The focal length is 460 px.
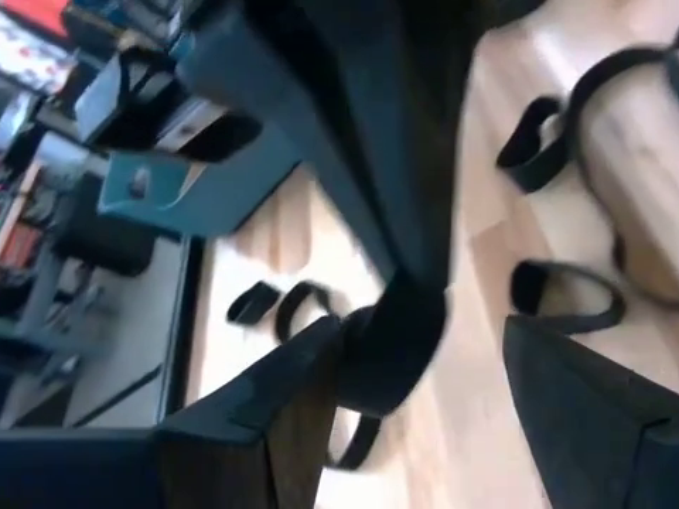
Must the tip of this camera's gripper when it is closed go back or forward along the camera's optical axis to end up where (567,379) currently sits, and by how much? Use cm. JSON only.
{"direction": "back", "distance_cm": 3.5}

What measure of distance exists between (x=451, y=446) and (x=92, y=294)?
4110 mm

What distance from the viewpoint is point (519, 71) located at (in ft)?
0.952

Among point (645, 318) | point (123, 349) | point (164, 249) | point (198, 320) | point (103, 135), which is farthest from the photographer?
point (164, 249)

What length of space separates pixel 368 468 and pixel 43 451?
0.813 ft

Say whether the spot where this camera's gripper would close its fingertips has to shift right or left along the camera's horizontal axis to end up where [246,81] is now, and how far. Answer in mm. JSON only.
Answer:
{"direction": "left", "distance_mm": 43}

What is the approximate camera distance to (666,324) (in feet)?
0.566

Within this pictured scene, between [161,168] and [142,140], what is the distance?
1.395 ft

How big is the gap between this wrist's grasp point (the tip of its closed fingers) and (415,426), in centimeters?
15.7

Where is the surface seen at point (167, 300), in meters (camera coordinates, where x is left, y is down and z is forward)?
(1.089, 0.295, 3.051)

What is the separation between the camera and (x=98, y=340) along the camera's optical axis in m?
3.677

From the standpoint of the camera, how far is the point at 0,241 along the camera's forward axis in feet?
10.553

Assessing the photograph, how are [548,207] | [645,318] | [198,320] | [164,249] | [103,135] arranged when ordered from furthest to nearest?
[164,249], [198,320], [548,207], [645,318], [103,135]

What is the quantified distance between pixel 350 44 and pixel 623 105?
7.72 inches

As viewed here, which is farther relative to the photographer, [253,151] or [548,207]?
[253,151]

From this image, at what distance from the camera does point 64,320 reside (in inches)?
141.60

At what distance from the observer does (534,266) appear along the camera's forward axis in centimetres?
21.6

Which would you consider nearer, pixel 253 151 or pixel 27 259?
pixel 253 151

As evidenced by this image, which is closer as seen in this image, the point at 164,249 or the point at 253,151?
the point at 253,151

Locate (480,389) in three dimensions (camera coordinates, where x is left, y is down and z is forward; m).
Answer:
(-0.071, 0.068, 0.225)

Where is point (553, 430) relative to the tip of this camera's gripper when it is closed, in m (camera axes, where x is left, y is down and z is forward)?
(-0.017, 0.011, -0.030)

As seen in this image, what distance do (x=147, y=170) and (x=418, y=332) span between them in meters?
0.519

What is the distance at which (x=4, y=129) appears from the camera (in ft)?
12.753

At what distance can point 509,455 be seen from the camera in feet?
0.659

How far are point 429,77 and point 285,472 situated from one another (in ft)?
0.278

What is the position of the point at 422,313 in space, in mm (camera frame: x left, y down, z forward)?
(-19, 13, 103)

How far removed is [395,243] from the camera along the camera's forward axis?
0.339ft
